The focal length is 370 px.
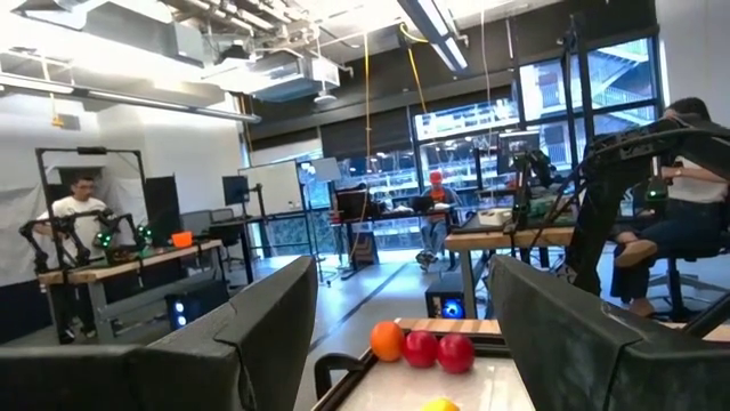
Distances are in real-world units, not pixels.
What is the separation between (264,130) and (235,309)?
5.91m

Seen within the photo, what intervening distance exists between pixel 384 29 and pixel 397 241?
265.7cm

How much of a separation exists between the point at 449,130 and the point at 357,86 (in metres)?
1.44

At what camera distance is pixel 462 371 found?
0.60 meters

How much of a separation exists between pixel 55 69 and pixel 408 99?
12.650ft

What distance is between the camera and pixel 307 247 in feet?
16.69

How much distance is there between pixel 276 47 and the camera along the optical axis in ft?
13.74

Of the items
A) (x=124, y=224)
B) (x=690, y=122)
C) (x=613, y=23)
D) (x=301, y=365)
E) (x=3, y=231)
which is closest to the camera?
(x=301, y=365)

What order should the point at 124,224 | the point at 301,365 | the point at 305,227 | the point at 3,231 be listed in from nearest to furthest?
the point at 301,365, the point at 124,224, the point at 3,231, the point at 305,227

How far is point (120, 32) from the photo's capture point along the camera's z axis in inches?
124.60

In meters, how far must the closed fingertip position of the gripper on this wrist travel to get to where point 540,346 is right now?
0.04

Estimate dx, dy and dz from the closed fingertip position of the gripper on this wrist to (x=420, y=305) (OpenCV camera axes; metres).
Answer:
(0.439, 0.820, 3.106)

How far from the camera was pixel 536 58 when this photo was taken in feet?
13.95

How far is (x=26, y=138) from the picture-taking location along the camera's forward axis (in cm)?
371.2

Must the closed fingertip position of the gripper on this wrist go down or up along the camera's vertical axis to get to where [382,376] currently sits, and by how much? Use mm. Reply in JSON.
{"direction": "down", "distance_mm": 271}

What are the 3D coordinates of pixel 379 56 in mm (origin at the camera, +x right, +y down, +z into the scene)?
(143, -2065, 4995)

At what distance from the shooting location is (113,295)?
9.423 ft

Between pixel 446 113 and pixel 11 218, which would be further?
pixel 446 113

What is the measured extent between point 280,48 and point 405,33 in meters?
1.49

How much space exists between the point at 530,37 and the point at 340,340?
397.1 centimetres

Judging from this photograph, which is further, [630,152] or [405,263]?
[405,263]

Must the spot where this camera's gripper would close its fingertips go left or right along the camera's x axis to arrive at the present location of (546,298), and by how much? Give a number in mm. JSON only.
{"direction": "right", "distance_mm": 27}

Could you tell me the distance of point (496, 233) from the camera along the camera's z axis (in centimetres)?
156.1

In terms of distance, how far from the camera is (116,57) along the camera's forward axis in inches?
145.84

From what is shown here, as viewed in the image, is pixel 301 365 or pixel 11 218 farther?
pixel 11 218

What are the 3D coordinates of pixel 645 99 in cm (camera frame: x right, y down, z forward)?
(291.9, -115.1, 385.7)

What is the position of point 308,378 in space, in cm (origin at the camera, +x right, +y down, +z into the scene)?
(-38.6, 108.8, 236.1)
